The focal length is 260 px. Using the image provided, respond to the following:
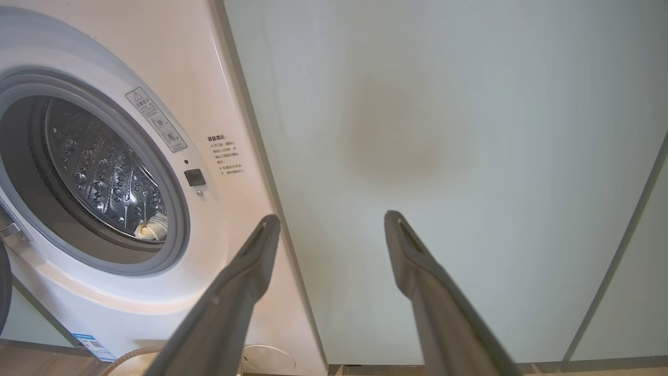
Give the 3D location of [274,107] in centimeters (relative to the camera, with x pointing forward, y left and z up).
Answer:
(25.7, 5.8, 8.1)

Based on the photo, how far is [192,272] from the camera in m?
0.418

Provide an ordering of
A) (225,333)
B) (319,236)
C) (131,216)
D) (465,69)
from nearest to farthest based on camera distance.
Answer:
1. (225,333)
2. (465,69)
3. (319,236)
4. (131,216)

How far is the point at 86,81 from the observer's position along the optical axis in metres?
0.278

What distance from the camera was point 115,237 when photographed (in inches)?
18.95

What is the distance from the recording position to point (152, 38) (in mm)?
234

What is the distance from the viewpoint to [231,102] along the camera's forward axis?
25.8cm

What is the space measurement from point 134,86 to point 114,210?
1.216 ft

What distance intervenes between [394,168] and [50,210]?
0.587 meters

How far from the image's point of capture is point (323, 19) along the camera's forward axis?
217mm

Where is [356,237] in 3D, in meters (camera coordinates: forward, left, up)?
(0.327, -0.031, -0.064)

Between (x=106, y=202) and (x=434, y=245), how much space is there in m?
0.624

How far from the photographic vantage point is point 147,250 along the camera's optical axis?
463mm

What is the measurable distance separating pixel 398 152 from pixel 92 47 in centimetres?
34.4

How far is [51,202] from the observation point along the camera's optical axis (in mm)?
429

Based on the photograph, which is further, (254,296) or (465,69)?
(465,69)

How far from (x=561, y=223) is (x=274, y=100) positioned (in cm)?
35.9

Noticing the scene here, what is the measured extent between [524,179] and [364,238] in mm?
193

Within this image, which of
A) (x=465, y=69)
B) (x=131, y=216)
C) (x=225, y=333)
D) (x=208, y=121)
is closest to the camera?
(x=225, y=333)

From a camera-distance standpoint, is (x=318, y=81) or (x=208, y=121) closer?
(x=318, y=81)

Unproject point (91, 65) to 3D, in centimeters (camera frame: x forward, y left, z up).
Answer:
(26.9, 26.7, 13.6)

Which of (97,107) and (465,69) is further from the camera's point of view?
(97,107)

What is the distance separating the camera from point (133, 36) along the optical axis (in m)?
0.234
